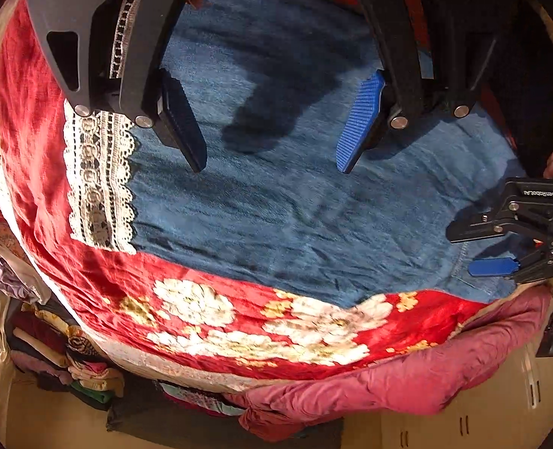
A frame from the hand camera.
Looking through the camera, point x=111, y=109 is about 64 millimetres away.
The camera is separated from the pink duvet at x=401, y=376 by 437 millimetres.
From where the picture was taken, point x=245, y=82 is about 104 millimetres away.
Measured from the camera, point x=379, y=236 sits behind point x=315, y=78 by 69 millimetres.
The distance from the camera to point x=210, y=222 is 157 millimetres.
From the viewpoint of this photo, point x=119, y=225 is 156 millimetres away.
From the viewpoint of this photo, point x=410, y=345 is 379 millimetres away.
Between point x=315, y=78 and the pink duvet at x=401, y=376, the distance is 651 millimetres.
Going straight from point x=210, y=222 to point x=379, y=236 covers 129 millimetres.
